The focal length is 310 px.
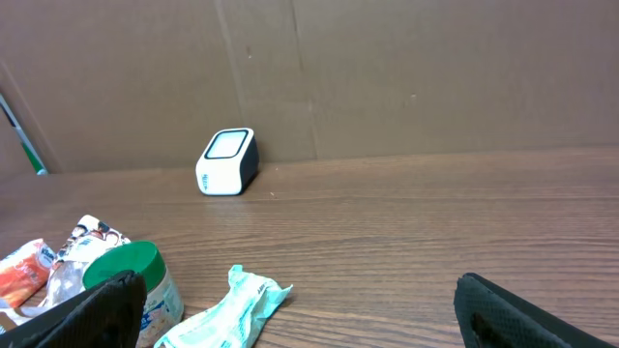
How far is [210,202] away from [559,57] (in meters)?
0.609

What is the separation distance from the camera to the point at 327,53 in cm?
55.6

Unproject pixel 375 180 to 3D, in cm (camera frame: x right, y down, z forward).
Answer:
(11.7, 1.3, 53.5)

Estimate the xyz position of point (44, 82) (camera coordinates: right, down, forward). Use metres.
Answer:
(-0.641, -0.220, 0.758)

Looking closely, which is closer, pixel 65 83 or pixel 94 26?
pixel 94 26

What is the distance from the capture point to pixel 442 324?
276 millimetres

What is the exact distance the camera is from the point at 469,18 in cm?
47.9

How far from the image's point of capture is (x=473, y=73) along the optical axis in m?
0.513

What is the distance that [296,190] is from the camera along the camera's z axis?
545 mm

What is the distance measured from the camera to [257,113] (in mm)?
645

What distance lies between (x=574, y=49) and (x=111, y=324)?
2.077 ft

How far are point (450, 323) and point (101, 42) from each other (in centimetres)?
80.2

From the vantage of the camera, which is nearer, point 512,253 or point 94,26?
point 512,253

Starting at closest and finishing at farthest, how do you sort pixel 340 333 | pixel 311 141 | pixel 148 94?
pixel 340 333 < pixel 311 141 < pixel 148 94

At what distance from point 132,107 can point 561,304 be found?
819 millimetres

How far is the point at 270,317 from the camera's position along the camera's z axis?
314 millimetres

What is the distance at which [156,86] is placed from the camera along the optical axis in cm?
67.9

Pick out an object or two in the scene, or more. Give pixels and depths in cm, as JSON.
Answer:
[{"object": "cardboard wall", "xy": [388, 78], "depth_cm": 55.0}, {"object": "scanner", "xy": [225, 161], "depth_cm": 55.4}]
